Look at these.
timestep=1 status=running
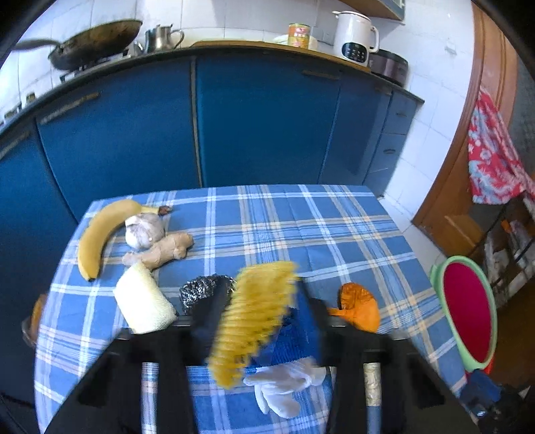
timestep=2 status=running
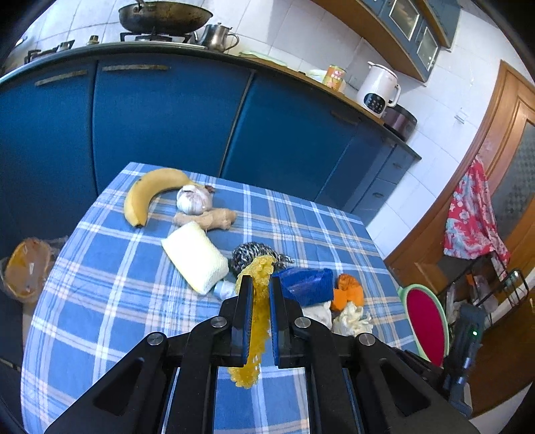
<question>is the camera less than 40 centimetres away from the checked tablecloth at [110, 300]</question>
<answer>yes</answer>
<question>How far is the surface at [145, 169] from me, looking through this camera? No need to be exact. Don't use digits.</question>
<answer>thirty-four centimetres</answer>
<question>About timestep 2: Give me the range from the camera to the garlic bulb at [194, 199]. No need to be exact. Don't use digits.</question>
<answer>twenty-eight centimetres</answer>
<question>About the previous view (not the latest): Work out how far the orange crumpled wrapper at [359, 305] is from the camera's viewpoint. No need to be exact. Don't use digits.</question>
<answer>eighteen centimetres</answer>
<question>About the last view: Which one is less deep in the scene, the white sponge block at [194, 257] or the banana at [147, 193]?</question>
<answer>the white sponge block</answer>
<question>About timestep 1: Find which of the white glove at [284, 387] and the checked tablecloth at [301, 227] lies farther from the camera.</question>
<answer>the checked tablecloth</answer>
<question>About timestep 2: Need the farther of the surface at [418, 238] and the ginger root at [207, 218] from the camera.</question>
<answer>the surface at [418, 238]</answer>
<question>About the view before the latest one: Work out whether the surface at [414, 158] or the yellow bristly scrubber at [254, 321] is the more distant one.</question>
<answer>the surface at [414, 158]</answer>
